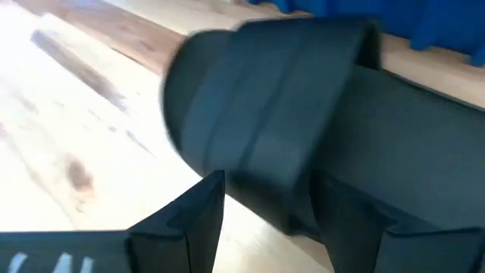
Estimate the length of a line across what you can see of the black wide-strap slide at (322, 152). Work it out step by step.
Actual size: about 10.1 cm
Edges: (322, 18), (322, 243)
Apparent size = 243 - 18 = 225 px
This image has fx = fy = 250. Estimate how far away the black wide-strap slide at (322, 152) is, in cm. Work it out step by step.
Depth = focal length * actual size / apparent size = 250 * 10.1 / 225 = 11.2 cm
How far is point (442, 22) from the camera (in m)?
0.124
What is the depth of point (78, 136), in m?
0.233
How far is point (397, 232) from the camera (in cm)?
5.5
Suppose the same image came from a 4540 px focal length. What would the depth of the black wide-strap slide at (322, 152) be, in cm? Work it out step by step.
Depth = focal length * actual size / apparent size = 4540 * 10.1 / 225 = 203.8 cm
